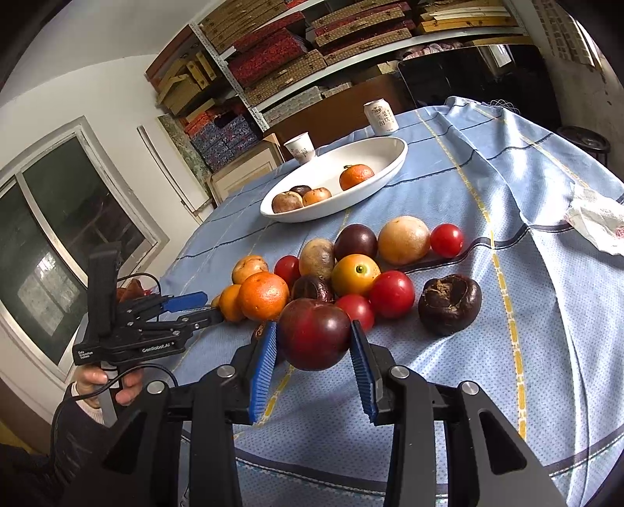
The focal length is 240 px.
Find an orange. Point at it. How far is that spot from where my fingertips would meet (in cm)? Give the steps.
Where the fingertips would meet: pixel (315, 332), depth ~ 12.9 cm
Orange: pixel (263, 296), depth ~ 20.1 cm
Forward = object depth - fingertip depth = 20.1 - 12.9 = 7.2 cm
Right of the fingertips ~ -4.4 cm
Down from the fingertips ~ -1.0 cm
Distance = sqrt(forward**2 + right**2 + down**2) = sqrt(7.2**2 + (-4.4)**2 + (-1.0)**2) = 8.5 cm
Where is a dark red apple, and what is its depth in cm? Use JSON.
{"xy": [312, 330], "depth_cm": 10.9}
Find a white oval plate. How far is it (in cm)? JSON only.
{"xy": [384, 155], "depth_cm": 36.9}
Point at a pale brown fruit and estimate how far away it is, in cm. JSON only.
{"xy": [404, 243], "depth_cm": 17.7}
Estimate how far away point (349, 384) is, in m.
0.13
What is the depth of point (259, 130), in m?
1.43
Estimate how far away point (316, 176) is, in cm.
45.4
